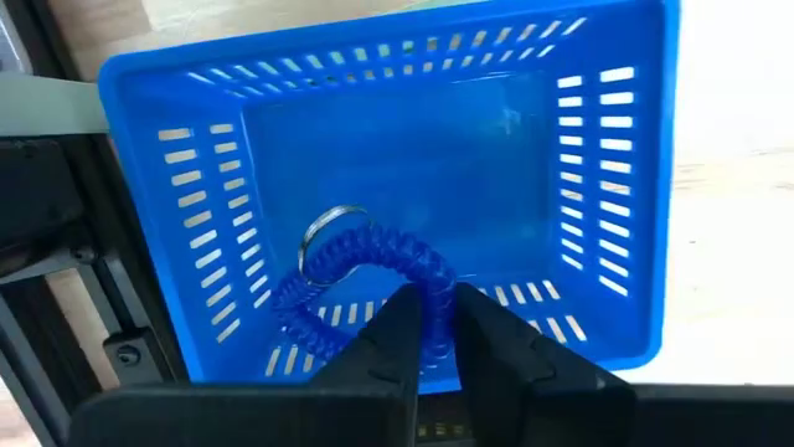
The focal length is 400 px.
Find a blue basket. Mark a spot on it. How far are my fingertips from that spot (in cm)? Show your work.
Where the fingertips would meet: at (437, 297), depth: about 11.0 cm
Blue basket: at (473, 117), depth: about 16.0 cm
Forward = object depth - fingertip depth = 16.0 - 11.0 = 5.0 cm
Right of the fingertips: about 1.9 cm
Down from the fingertips: about -6.3 cm
Total distance = sqrt(forward^2 + right^2 + down^2) = sqrt(5.0^2 + 1.9^2 + (-6.3)^2) = 8.3 cm
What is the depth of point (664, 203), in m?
0.114
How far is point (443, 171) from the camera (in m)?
0.167
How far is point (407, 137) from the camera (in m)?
0.163
